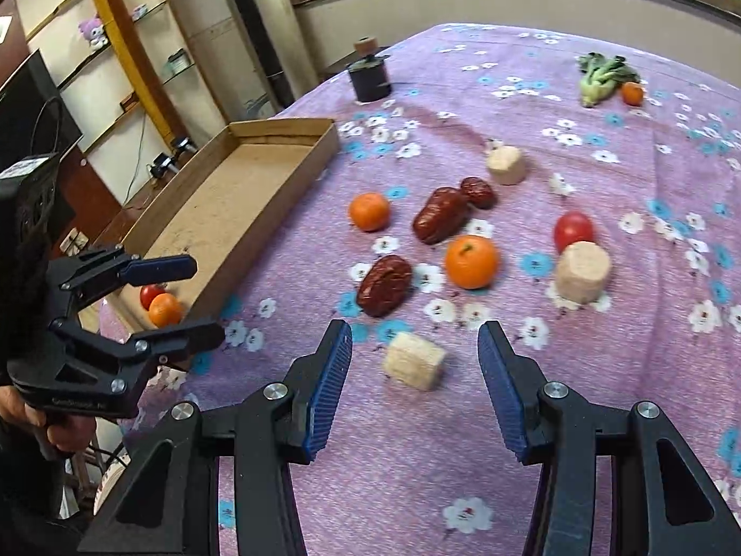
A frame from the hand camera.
Query: Please check if the orange near (473, 257)'s width goes beyond 0.081 m. (Y/N)
Result: N
Query: What is the depth value of the leafy green vegetable near (604, 74)? Report lengths in metres. Round it.
Result: 0.34
Query: Which one is deeper in the image, the orange near (473, 257) or the tray near (218, 212)?
Result: tray
